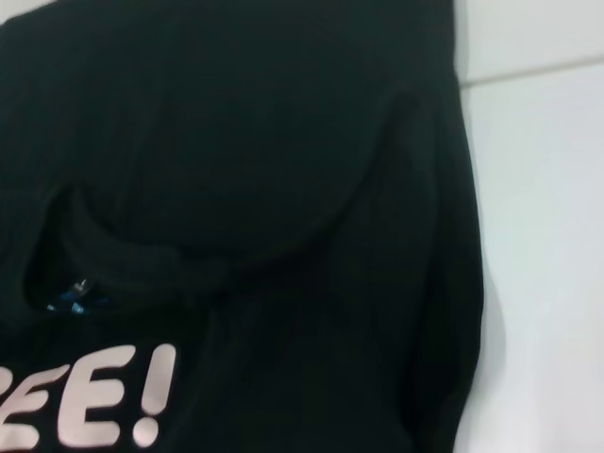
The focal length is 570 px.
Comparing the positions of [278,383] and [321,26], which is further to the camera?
[321,26]

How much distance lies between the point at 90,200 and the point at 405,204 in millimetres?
223

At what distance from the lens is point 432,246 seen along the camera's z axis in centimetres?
29.0

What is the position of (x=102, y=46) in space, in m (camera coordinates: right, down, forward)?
(-0.169, -0.149, 0.474)

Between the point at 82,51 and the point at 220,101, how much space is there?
166 mm

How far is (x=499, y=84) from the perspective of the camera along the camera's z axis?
0.323 metres

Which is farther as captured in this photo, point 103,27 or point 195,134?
point 103,27

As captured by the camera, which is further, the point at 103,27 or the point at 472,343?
the point at 103,27

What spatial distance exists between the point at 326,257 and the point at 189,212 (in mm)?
102

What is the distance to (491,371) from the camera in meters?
0.258

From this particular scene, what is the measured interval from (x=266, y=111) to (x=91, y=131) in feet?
0.482

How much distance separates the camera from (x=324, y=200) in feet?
1.064

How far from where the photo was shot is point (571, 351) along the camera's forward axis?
250 mm

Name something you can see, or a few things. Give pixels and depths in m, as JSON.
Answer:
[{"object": "lettering", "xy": [95, 396], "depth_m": 0.310}, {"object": "shirt", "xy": [244, 141], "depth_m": 0.369}]

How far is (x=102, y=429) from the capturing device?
11.71 inches

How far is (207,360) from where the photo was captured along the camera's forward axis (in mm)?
305

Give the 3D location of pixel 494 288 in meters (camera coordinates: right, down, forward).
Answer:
(0.089, 0.029, 0.274)

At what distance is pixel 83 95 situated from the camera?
454 mm
